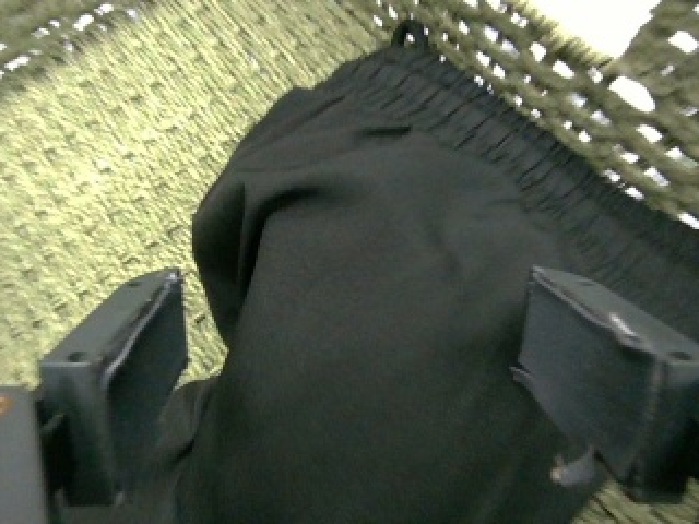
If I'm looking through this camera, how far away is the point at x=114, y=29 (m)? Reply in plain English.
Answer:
The point at x=114, y=29 is at a depth of 0.264 metres.
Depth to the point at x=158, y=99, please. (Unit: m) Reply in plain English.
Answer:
The z-distance from the camera to the point at x=158, y=99 is 0.244 metres.
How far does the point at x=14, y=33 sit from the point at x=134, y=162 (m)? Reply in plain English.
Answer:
Between the point at x=134, y=162 and the point at x=14, y=33, the distance is 0.110 metres.
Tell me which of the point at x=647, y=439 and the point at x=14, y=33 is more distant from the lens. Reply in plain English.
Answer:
Ranking the point at x=647, y=439 and the point at x=14, y=33 by depth, the farther comes out as the point at x=14, y=33.
